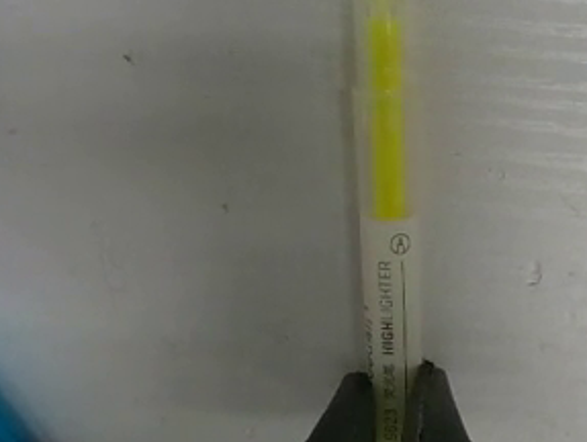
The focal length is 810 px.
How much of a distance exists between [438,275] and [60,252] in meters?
0.066

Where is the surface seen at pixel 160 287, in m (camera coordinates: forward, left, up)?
(0.149, 0.023, -0.012)

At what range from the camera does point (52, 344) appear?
0.156m

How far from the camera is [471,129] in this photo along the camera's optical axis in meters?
0.130

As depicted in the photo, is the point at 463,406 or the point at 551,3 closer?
the point at 551,3

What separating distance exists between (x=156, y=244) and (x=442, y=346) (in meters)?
0.053

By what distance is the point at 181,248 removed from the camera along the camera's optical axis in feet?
0.477

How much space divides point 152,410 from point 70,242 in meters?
0.035

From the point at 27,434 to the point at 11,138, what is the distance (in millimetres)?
59

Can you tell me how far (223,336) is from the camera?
150 mm

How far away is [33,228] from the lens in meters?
0.149

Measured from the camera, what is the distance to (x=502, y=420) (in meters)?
0.146

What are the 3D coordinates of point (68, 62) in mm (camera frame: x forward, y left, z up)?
(138, 35, 25)

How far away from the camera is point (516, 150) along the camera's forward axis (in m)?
0.130

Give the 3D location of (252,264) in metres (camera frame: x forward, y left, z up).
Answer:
(0.144, 0.007, -0.008)

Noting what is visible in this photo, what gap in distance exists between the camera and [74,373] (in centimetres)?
15.7

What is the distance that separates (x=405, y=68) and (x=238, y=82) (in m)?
0.027

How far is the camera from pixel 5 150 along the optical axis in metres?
0.145

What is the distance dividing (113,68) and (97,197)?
0.073 feet

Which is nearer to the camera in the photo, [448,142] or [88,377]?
[448,142]
